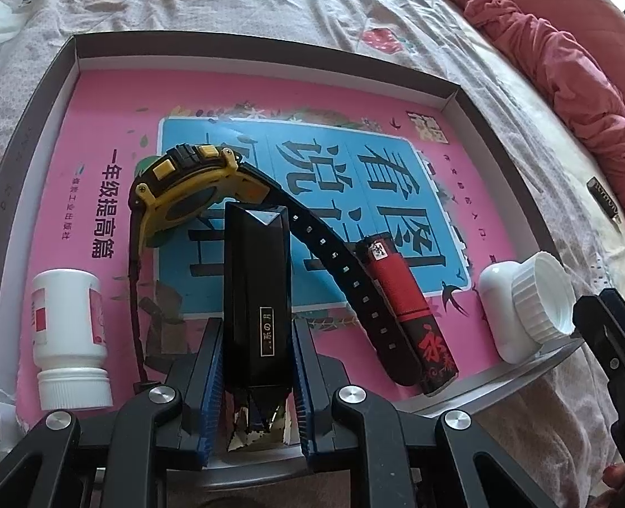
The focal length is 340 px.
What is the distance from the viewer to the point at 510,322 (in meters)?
0.164

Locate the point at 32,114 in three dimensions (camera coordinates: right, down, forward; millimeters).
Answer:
(-130, -66, 113)

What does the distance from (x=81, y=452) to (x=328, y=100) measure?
0.236m

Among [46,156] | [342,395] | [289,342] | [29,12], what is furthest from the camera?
[29,12]

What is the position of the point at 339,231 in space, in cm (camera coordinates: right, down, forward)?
(1.3, -1.1, 17.2)

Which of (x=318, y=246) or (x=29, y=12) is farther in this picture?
(x=29, y=12)

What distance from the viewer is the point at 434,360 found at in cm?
14.5

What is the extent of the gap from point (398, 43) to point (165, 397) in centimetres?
39.9

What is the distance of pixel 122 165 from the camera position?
146 mm

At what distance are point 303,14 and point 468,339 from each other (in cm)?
32.3

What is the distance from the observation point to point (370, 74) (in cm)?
23.5

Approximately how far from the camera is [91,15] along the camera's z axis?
0.675 feet

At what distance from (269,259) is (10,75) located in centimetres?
21.7

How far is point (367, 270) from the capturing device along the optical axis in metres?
0.144

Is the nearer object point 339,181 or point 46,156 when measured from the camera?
point 46,156

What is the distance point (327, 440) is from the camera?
0.227 ft

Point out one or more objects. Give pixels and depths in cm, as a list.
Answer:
- glossy black faceted box [257, 298]: 10.3 cm
- tray [4, 170]: 9.5 cm
- rubbery black watch strap [339, 265]: 14.7 cm
- glossy pink paper book [99, 125]: 15.1 cm

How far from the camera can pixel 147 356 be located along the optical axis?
115 millimetres
